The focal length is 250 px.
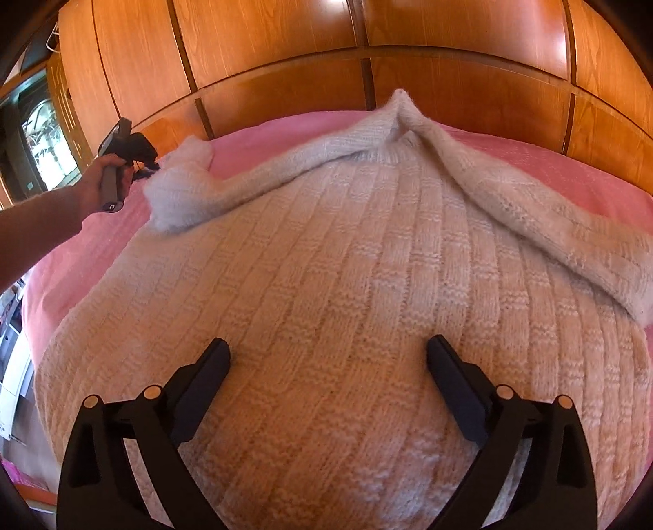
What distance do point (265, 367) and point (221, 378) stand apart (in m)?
0.021

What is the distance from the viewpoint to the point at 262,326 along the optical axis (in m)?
0.123

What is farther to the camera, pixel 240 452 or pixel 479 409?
pixel 240 452

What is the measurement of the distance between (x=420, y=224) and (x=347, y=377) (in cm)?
10.5

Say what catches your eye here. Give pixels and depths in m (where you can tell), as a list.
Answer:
- pink bedspread (550, 171)
- cream knitted sweater (347, 285): 0.131 m

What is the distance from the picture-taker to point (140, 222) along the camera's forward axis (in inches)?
11.57

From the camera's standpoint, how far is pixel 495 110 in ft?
0.936

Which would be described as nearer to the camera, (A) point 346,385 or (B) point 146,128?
(A) point 346,385

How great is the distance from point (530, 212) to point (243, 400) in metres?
0.195

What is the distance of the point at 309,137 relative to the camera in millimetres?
340

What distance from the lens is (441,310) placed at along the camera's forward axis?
11.2cm

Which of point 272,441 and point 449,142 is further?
point 449,142

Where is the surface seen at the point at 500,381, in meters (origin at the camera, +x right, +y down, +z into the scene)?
(0.076, 0.046, 0.083)

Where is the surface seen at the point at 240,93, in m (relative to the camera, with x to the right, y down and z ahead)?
(-0.180, -0.375, 0.398)

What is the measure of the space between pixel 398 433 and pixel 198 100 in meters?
0.655

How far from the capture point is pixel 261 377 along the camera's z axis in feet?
0.345

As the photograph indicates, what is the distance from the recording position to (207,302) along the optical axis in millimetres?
139

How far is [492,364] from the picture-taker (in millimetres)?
89
